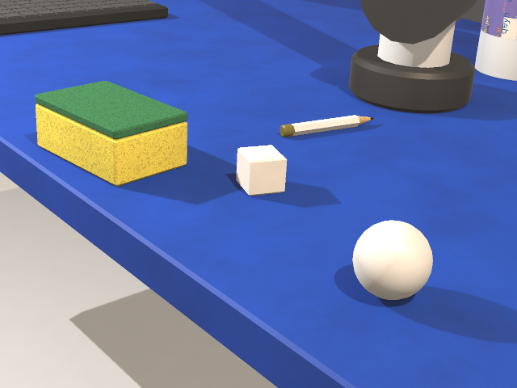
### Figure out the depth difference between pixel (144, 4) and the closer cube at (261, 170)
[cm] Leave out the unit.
46.1

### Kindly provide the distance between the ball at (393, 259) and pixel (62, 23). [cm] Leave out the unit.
62.6

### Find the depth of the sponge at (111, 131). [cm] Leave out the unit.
50.8

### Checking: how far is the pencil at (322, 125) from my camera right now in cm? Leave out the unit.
63.6

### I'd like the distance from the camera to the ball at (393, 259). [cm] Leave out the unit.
39.1

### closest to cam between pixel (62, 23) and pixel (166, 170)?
pixel (166, 170)

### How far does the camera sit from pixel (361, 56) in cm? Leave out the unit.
72.4

